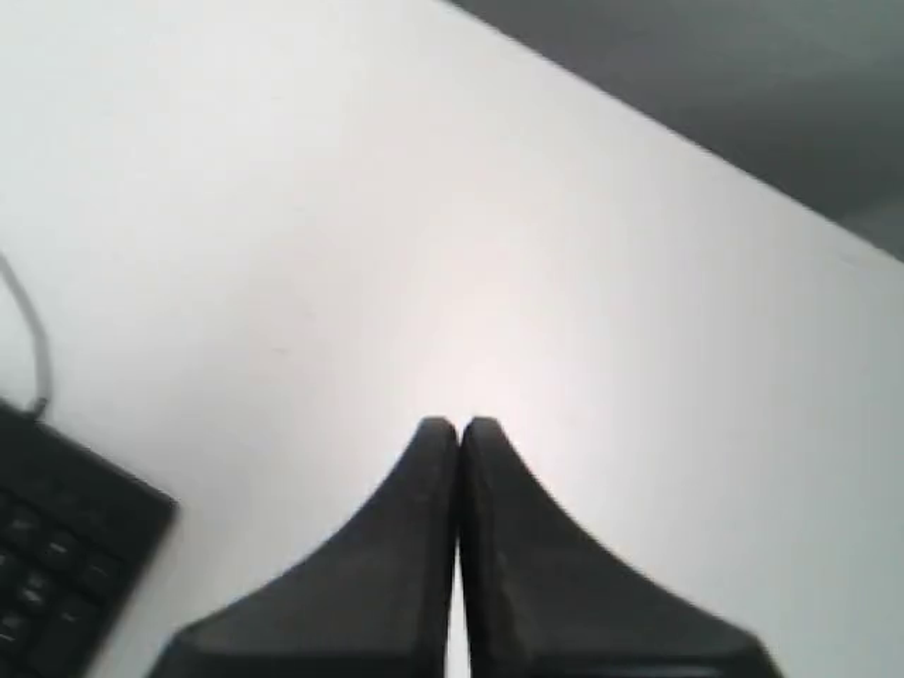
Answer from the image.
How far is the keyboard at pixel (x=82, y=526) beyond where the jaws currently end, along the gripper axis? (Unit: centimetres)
Roughly 16.6 centimetres.
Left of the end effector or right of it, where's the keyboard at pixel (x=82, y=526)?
Easy: left.
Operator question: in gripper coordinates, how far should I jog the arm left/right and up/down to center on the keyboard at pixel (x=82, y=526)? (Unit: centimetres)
The gripper should go 16.7 centimetres to the left and 12.9 centimetres down.
